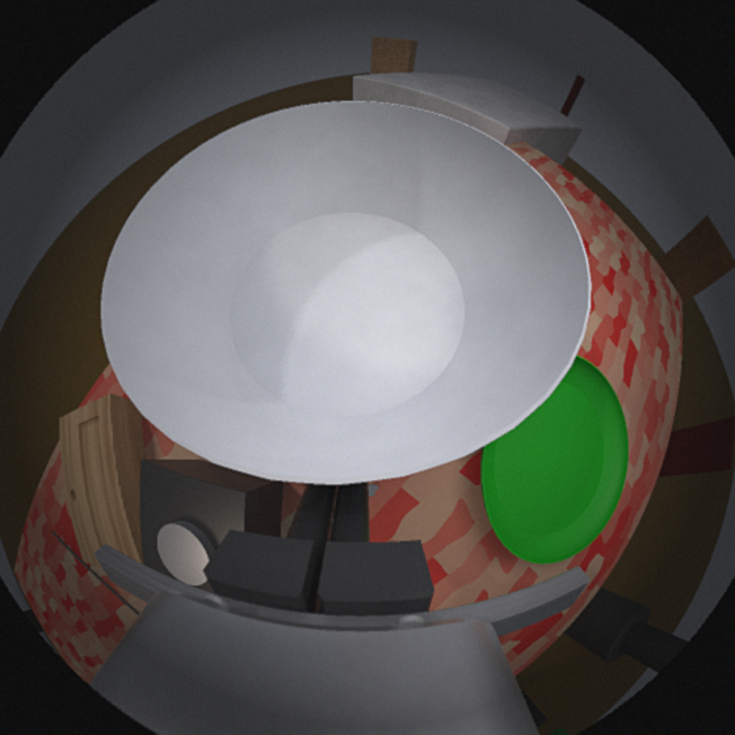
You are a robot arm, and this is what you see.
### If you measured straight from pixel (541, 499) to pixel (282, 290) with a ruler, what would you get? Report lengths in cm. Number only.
26

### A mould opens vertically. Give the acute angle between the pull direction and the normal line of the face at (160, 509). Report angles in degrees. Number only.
0

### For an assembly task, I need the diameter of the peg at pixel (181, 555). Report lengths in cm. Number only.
3

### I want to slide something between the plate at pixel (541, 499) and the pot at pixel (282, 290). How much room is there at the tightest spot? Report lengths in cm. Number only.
3

